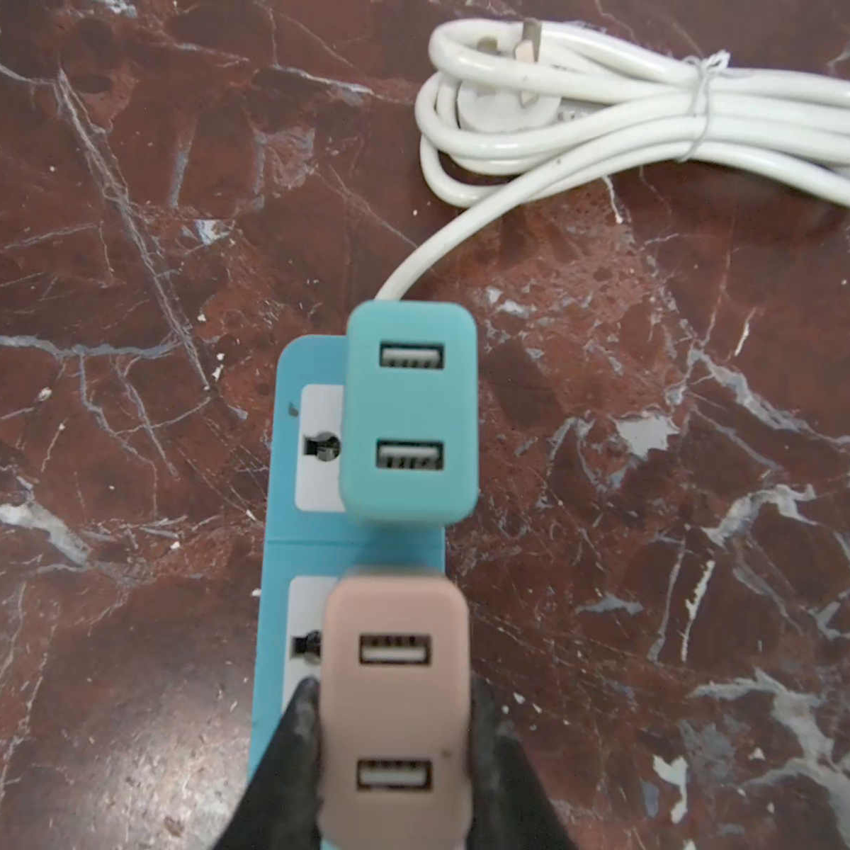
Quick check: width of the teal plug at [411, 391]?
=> 2.5 cm
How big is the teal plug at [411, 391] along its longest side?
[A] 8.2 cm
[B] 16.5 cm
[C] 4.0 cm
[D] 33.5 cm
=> C
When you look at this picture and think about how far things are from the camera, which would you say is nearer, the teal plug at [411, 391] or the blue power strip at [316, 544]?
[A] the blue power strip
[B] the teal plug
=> B
